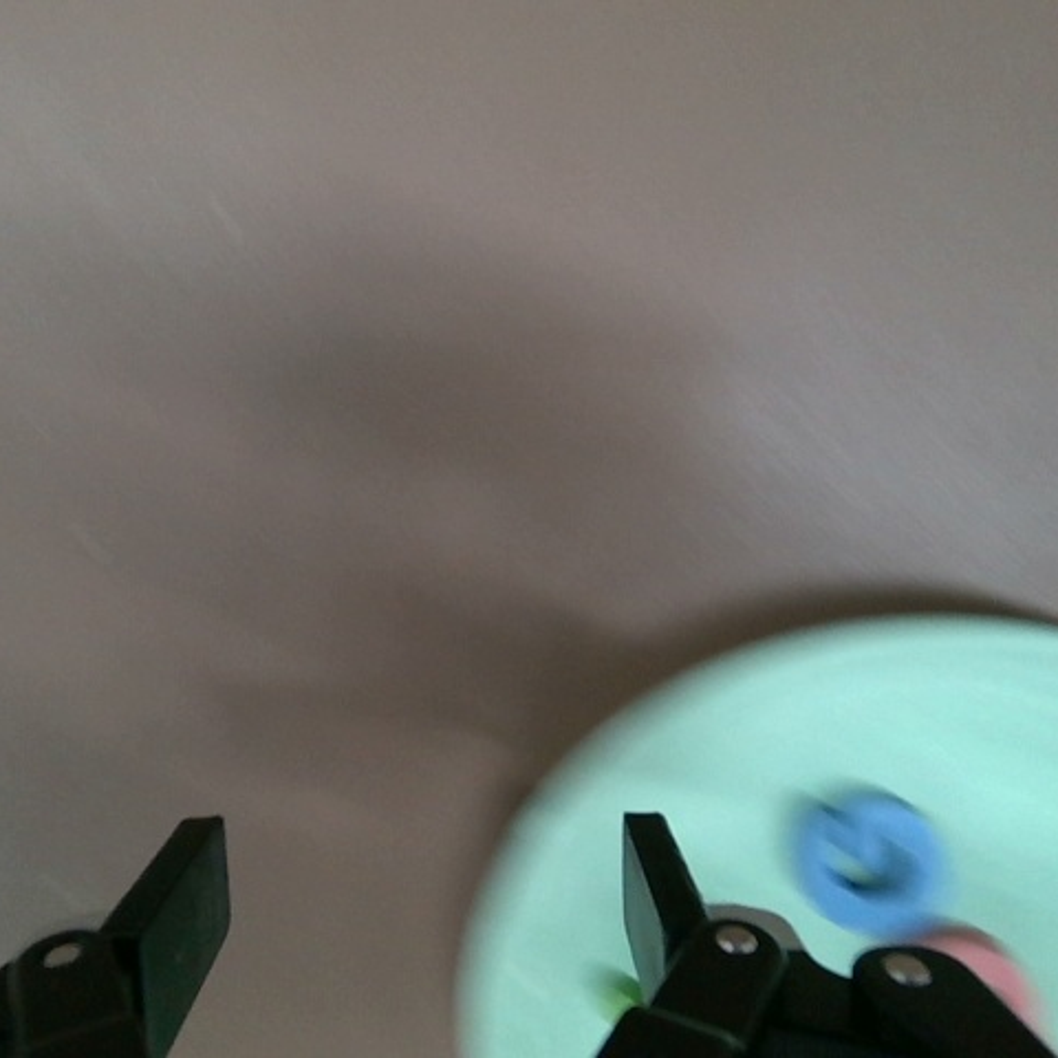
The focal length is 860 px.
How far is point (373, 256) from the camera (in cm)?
20.0
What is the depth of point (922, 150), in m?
0.176
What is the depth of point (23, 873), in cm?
24.1
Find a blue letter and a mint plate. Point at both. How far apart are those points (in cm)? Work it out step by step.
Blue letter: at (867, 858), depth: about 18.9 cm
Mint plate: at (1001, 728), depth: about 18.0 cm
Gap in the image plane: about 4.0 cm
Depth gap = 18.9 - 18.0 = 0.9 cm
Total distance = sqrt(gap in the image plane^2 + depth gap^2) = sqrt(4.0^2 + 0.9^2) = 4.1 cm
